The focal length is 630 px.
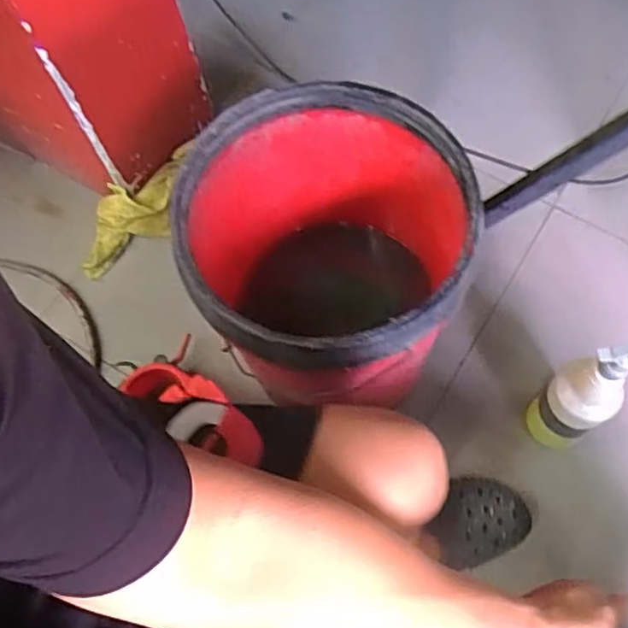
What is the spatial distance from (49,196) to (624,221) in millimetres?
976

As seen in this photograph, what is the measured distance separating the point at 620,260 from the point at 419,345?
0.606 m

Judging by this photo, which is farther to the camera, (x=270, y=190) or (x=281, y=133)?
(x=270, y=190)

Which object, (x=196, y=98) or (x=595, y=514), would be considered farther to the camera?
(x=196, y=98)

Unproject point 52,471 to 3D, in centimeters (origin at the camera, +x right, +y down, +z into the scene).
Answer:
(-9.0, 5.5, 22.3)

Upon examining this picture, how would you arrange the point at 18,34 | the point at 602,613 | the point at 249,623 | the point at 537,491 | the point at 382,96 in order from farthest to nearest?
the point at 537,491 → the point at 18,34 → the point at 382,96 → the point at 602,613 → the point at 249,623

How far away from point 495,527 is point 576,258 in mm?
505

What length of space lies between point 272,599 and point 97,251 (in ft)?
2.802

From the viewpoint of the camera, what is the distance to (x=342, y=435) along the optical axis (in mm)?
423

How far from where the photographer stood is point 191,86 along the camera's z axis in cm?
107.1

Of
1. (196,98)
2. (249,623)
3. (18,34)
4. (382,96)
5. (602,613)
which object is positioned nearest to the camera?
(249,623)

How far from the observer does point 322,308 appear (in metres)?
0.834

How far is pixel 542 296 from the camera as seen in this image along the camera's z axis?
1.055 metres

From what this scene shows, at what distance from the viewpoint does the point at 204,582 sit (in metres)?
0.292

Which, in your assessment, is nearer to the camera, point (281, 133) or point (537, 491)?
point (281, 133)

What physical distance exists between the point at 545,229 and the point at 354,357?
2.069 ft

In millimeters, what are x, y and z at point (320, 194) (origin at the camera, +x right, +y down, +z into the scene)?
(13, -157, 867)

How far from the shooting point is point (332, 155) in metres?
0.804

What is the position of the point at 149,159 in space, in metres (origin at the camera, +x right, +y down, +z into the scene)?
(-0.255, -0.241, 1.061)

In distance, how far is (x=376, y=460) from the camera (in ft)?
1.355

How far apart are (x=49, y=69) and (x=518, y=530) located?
833mm

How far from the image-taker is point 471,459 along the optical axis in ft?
3.071

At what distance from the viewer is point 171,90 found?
3.390 ft
